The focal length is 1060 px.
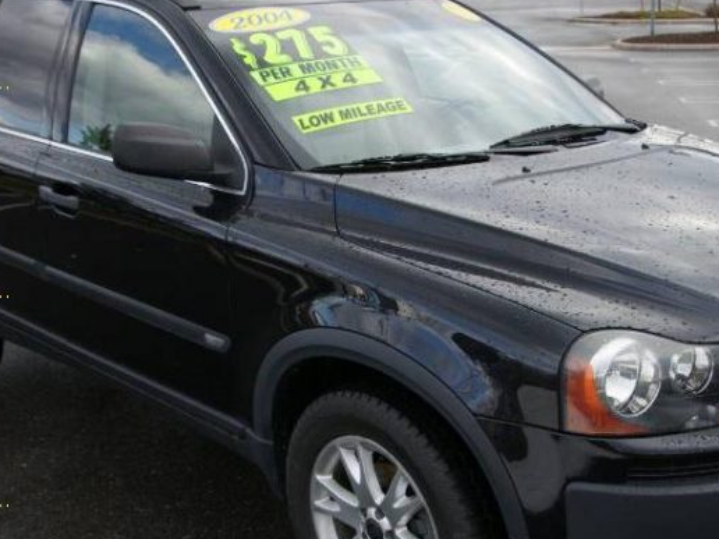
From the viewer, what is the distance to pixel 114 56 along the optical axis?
3.77 meters

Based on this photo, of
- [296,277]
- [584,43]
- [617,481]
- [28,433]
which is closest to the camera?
[617,481]

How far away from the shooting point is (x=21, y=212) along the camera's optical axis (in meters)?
4.13

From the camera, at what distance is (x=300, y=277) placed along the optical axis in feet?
9.72

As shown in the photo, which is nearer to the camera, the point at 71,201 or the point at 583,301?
the point at 583,301

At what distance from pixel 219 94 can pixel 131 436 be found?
1.81 m

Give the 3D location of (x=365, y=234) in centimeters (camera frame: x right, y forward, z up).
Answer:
(2, 289, 9)

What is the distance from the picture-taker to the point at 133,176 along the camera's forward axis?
3.57 metres

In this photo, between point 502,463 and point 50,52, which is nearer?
point 502,463

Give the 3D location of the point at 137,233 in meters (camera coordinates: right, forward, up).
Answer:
(-0.74, 3.54, 0.12)

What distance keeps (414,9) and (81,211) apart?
1535 millimetres

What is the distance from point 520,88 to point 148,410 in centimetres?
221

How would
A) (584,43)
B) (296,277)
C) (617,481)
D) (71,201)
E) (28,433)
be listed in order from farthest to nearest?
(584,43), (28,433), (71,201), (296,277), (617,481)

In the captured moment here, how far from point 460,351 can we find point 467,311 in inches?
4.1

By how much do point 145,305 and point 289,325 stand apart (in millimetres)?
780

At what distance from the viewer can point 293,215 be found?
10.0ft

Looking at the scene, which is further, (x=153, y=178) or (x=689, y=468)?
(x=153, y=178)

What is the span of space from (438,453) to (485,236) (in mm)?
575

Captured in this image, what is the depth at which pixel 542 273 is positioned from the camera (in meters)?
2.61

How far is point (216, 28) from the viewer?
349cm

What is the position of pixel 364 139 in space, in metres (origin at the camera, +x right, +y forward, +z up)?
(0.02, 3.35, 0.41)

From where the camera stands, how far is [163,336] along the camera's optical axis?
3525mm

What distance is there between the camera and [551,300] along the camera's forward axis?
8.30 ft
